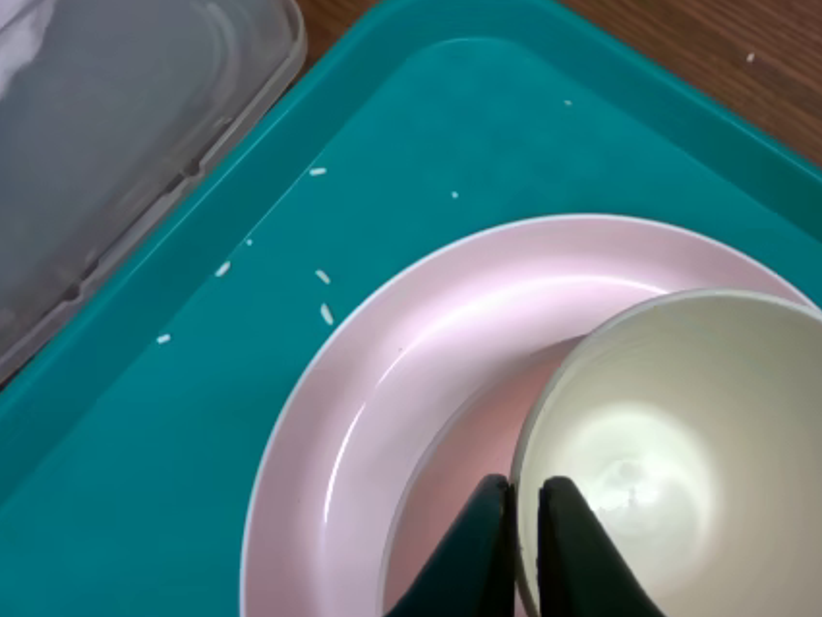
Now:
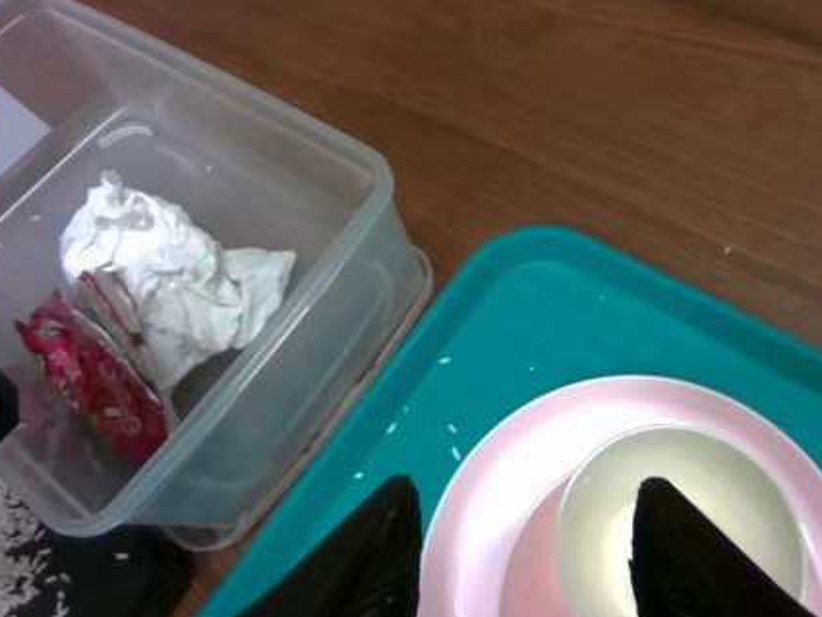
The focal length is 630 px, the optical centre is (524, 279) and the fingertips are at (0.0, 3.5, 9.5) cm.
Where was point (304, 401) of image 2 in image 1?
[77, 207]
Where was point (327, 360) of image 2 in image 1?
[117, 149]
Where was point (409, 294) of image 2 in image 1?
[263, 63]
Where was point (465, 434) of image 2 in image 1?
[342, 286]
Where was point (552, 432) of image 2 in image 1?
[481, 290]
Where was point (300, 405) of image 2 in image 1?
[70, 213]
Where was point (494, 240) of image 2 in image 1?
out of view
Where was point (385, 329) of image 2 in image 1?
[220, 113]
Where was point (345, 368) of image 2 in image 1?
[148, 166]
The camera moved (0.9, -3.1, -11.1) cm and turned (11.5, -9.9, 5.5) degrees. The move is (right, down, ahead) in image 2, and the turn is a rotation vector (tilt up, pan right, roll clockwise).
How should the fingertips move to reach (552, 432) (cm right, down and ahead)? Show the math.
Match in image 1: (481, 290)
Lens distortion: small
With the camera's turn undone = (481, 290) rotated by (-11.5, 9.9, -5.5) degrees = (598, 418)
Disparity in x = 598 - 552 = 46 px
Pixels from centre = 598 - 524 = 74 px
Depth = (focal length · move right - pixels from centre · move ahead) / disparity = (630 · 0.9 - 74 · (-11.1)) / 46 = (567 - (-821.4)) / 46 = 1388.4 / 46 = 30.2 cm
Right of the camera = (x - centre x) · depth / focal length = (552 - 524) · 30.2 / 630 = 1.3 cm
Down from the camera = (y - centre y) · depth / focal length = (432 - 279) · 30.2 / 630 = 7.3 cm
Offset = (right, down, depth) - fingertips = (1.3, 7.3, 30.2) - (0.0, 3.5, 9.5) = (1.3, 3.8, 20.7) cm
Is that point where the fingertips would close? no
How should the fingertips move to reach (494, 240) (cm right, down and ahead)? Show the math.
Match in image 1: out of view, so can't triangulate
Depth ≈ 34.6 cm
Right of the camera = (x - centre x) · depth / focal length = (494 - 524) · 34.6 / 630 = -1.6 cm
Down from the camera = (y - centre y) · depth / focal length = (240 - 279) · 34.6 / 630 = -2.1 cm
Offset = (right, down, depth) - fingertips = (-1.6, -2.1, 34.6) - (0.0, 3.5, 9.5) = (-1.6, -5.6, 25.1) cm
Is that point where the fingertips would close? no
